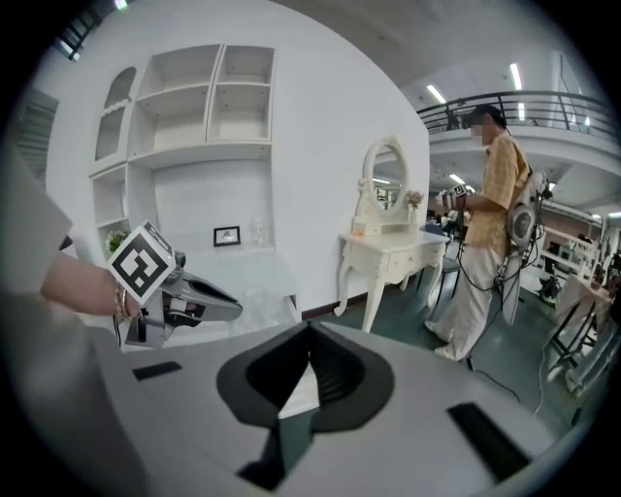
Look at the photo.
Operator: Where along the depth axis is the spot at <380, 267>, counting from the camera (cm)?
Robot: 78.6 cm
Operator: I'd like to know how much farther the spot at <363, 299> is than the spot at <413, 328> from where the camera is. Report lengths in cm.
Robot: 41.6 cm
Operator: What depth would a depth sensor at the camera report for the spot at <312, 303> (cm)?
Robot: 121.8 cm
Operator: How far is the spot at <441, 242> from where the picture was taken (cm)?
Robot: 102.1 cm
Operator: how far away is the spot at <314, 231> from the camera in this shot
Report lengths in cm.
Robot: 103.0 cm
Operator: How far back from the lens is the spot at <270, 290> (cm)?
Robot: 38.7 cm
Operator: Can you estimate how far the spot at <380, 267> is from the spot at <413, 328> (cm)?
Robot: 86.0 cm
